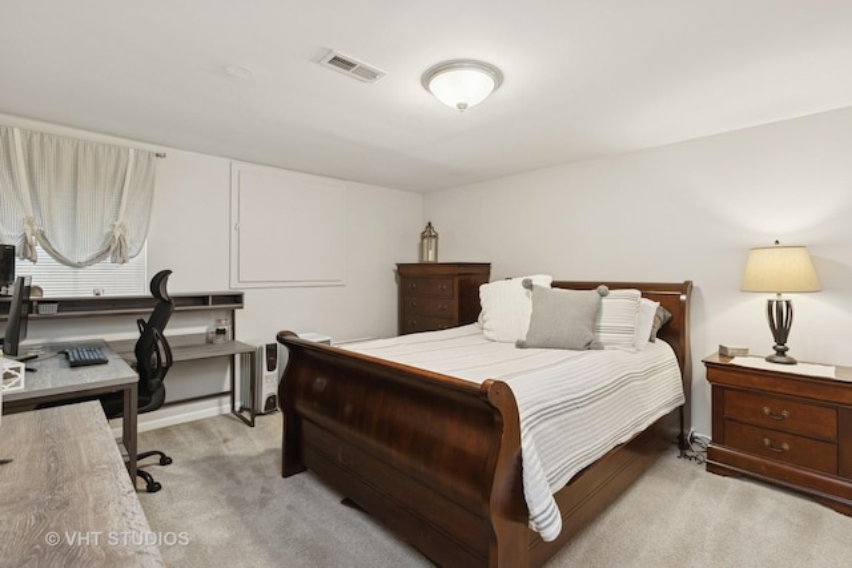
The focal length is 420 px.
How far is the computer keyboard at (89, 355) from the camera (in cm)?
232.5
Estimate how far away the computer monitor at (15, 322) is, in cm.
203.1
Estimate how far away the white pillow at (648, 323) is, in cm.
290.2
